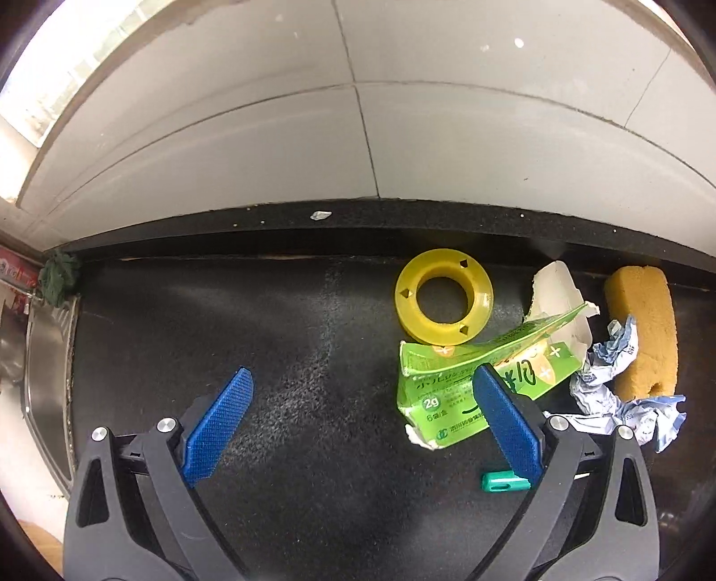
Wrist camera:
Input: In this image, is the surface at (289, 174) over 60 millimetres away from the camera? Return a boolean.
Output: true
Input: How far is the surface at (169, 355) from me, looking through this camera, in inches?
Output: 7.5
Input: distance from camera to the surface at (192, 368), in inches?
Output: 7.2
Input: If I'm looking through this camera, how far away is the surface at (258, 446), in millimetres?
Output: 158
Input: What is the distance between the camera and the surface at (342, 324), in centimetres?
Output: 17.4
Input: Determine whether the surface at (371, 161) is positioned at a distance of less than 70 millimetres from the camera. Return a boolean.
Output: false
